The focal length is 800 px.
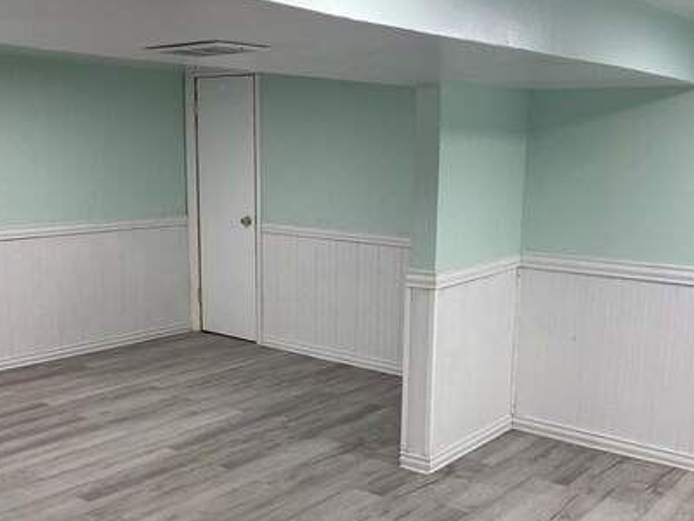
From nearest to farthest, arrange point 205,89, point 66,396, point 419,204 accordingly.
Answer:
point 419,204, point 66,396, point 205,89

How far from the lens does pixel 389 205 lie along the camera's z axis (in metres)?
4.98

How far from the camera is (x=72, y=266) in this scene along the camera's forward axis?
5.34 m

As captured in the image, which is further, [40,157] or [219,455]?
[40,157]

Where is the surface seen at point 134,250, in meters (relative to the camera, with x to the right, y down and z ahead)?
(-1.51, -0.07, 5.72)

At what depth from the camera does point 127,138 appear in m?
5.62

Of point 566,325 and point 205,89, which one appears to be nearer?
point 566,325

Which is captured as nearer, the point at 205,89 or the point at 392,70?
the point at 392,70

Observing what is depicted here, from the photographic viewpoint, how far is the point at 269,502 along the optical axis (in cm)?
323

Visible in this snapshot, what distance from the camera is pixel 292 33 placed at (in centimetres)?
198

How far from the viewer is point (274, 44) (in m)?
2.23

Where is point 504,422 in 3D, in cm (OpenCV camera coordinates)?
(80, 83, 409)

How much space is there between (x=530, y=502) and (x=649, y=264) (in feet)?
4.04

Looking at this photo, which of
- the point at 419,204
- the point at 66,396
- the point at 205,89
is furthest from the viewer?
the point at 205,89

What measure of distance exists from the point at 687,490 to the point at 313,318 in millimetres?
2702

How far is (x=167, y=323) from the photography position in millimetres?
5988

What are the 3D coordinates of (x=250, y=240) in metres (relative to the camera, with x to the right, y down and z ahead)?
(-0.68, -0.14, 5.71)

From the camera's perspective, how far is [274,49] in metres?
2.36

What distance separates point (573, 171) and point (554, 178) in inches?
4.0

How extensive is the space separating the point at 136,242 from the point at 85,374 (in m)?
1.13

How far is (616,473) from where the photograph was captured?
11.8 ft

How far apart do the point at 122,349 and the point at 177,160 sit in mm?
1446

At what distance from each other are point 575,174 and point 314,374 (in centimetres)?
207
